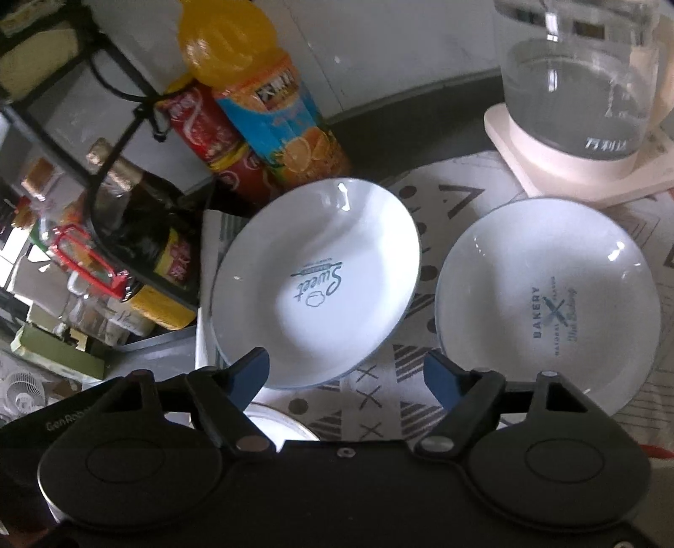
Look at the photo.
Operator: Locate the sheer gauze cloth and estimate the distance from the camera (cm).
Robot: Not found.
